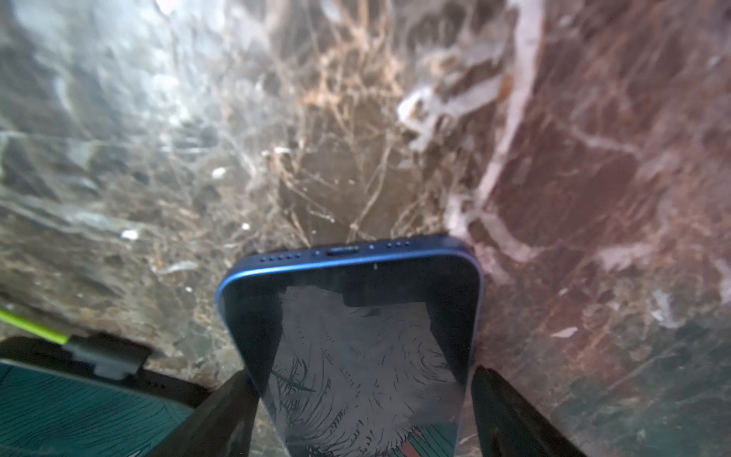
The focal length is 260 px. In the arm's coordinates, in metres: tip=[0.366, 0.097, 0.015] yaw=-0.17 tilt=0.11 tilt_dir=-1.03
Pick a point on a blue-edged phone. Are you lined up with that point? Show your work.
Blue-edged phone: pixel (356, 308)
Going straight down, the gripper lands at: (363, 380)
Offset right in the image ≈ -0.002 m
Offset up in the image ≈ 0.039 m
Image right, in the arm's axes = (cos(yaw), sin(yaw)) = (cos(-0.17), sin(-0.17)) = (0.986, -0.169)
Image up, in the arm's axes = (-sin(yaw), cos(yaw)) = (0.169, 0.986)
Move = offset right × image right + offset up × image up = -0.002 × (0.986, -0.169) + 0.039 × (0.169, 0.986) = (0.005, 0.039) m
New position = tip + move = (0.366, 0.097) + (0.005, 0.039) = (0.371, 0.136) m
Distance to move = √(0.005² + 0.039²) = 0.039 m
Lined up (within 0.02 m)? 0.039 ≥ 0.02, so no
